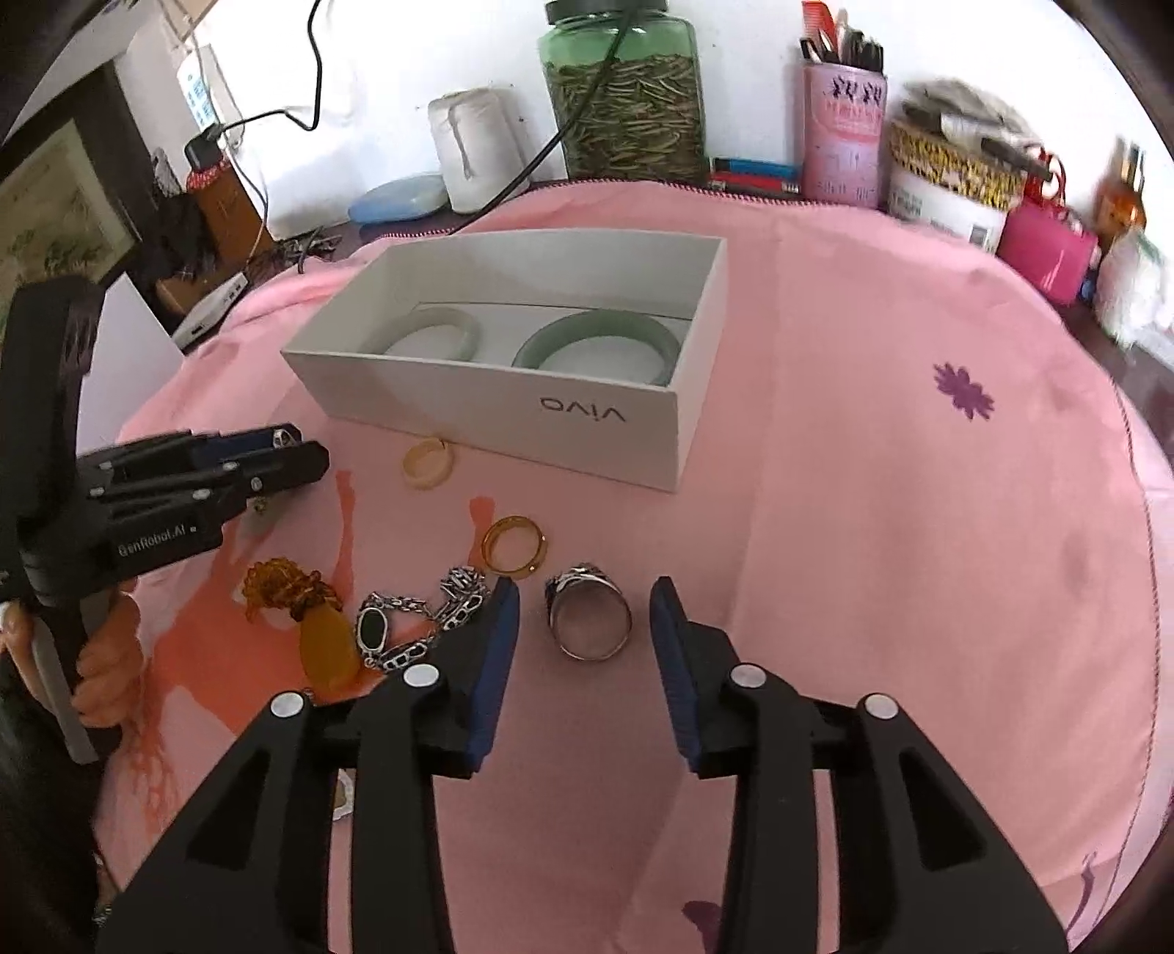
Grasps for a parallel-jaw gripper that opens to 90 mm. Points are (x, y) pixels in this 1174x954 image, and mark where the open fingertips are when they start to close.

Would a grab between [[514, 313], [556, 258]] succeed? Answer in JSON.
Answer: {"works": true}

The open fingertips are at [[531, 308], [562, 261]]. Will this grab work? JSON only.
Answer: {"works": true}

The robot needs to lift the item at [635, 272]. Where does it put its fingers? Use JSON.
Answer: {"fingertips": [[655, 371], [745, 387]]}

